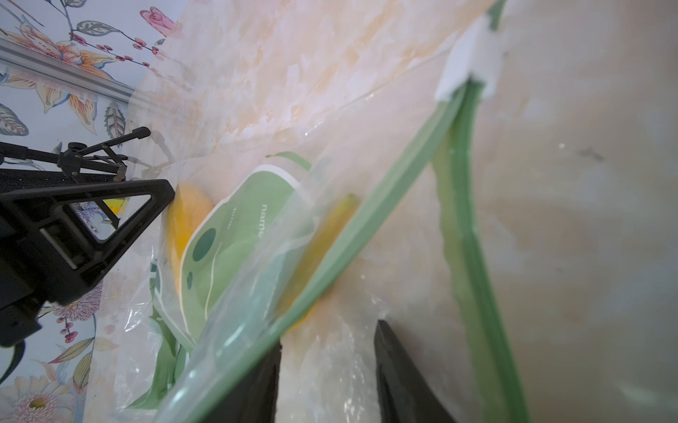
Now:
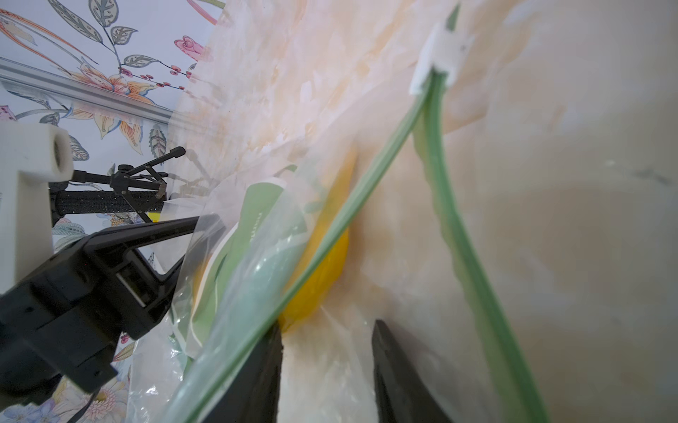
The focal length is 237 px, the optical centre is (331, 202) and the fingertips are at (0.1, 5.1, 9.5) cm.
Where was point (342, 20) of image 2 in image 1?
[332, 7]
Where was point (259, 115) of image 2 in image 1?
[240, 96]
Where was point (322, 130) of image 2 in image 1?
[310, 113]
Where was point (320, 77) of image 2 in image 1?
[308, 61]
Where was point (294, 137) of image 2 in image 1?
[279, 119]
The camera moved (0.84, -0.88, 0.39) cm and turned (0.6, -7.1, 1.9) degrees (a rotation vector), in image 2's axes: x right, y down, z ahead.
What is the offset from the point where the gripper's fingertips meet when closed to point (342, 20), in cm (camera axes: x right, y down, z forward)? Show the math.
Match in image 1: (332, 7)
Lens distortion: small
Corrected for the turn = (332, 7) rotated by (-0.6, 7.1, -1.9) degrees = (355, 9)
Shift in x = 355 - 342 = 13 px
Pixels from centre = 355 - 331 = 24 px
Depth = (focal length · move right - pixels from centre · move ahead) / shift = (237 · 0.84 - 24 · 0.39) / 13 = (199.08 - 9.36) / 13 = 189.72 / 13 = 14.6 cm
Right of the camera ≈ 0.7 cm
Down from the camera ≈ -10.5 cm
From the fingertips = (right, down, depth) - fingertips = (0.7, -10.5, 14.6) - (0.1, 5.1, 9.5) = (0.6, -15.6, 5.1) cm
Between the fingers? no
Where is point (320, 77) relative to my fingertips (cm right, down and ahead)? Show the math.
Match in image 1: (308, 61)
Lens distortion: small
Corrected for the turn = (308, 61) rotated by (-0.6, 7.1, -1.9) degrees = (333, 65)
Shift in x = 333 - 320 = 13 px
Pixels from centre = 333 - 331 = 2 px
Depth = (focal length · move right - pixels from centre · move ahead) / shift = (237 · 0.84 - 2 · 0.39) / 13 = (199.08 - 0.78) / 13 = 198.3 / 13 = 15.3 cm
Right of the camera ≈ -0.7 cm
Down from the camera ≈ -7.5 cm
From the fingertips = (right, down, depth) - fingertips = (-0.7, -7.5, 15.3) - (0.1, 5.1, 9.5) = (-0.8, -12.6, 5.8) cm
Between the fingers? no
